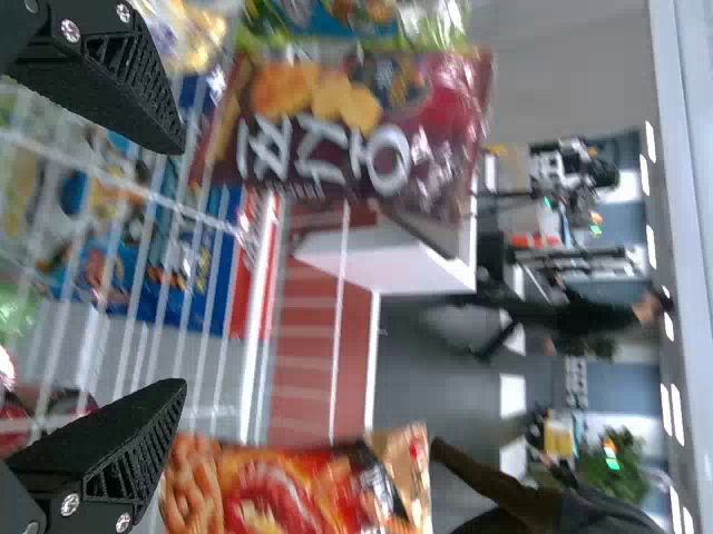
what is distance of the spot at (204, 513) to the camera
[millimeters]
It's roughly 297 millimeters from the lens.
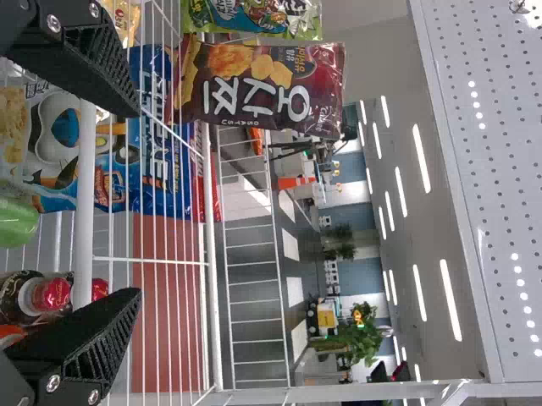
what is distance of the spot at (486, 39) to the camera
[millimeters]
It's roughly 460 millimeters from the lens.
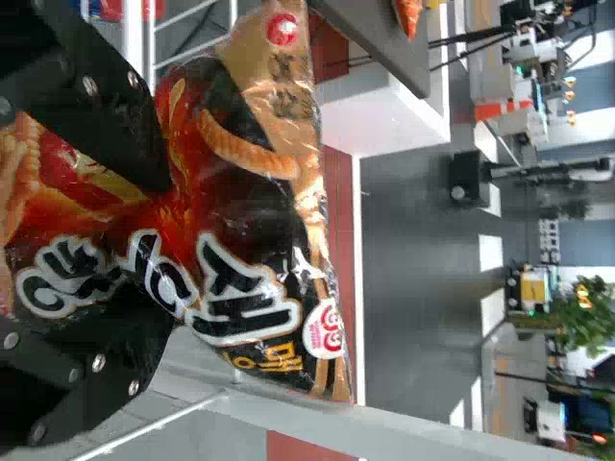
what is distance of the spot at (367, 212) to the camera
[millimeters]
It's roughly 2568 millimeters from the lens.
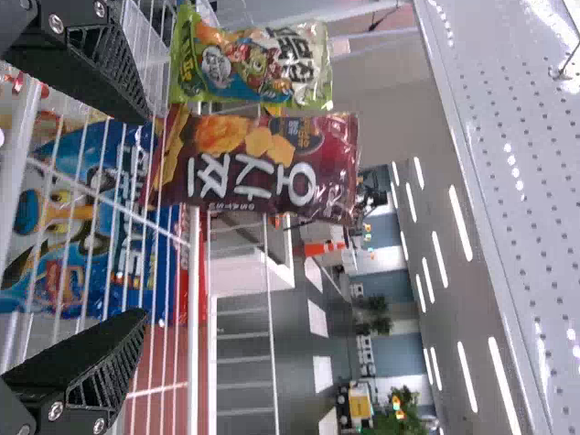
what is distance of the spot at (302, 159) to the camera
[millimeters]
It's roughly 412 millimeters from the lens.
